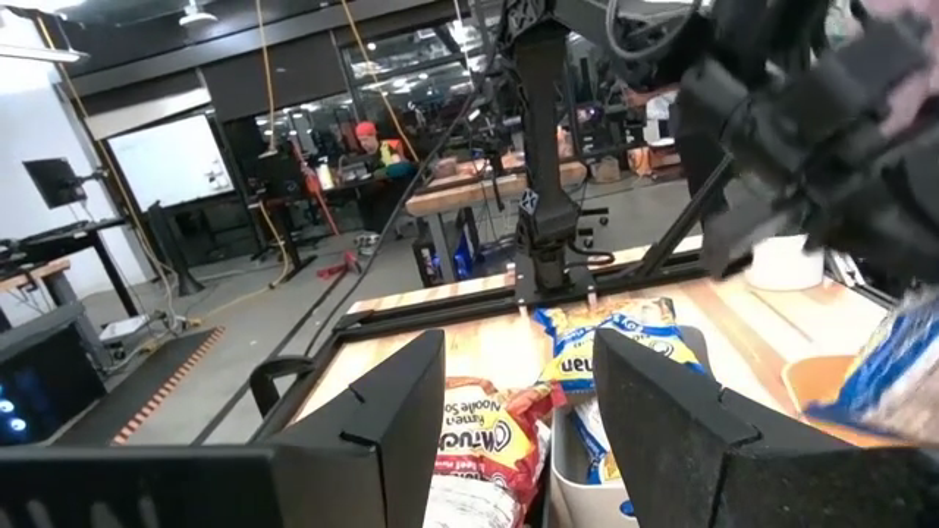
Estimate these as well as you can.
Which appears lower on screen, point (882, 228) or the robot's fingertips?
the robot's fingertips
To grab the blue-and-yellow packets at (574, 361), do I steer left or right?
right
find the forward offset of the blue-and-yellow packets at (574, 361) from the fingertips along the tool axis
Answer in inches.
9.4 inches
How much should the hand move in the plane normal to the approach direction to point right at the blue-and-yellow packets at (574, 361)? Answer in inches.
right by 2.8 inches, then down by 5.8 inches
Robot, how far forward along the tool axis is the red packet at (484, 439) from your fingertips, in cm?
17.2 centimetres
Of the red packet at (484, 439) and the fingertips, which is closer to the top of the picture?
the fingertips
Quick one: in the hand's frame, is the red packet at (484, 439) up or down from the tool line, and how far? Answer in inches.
down by 6.6 inches
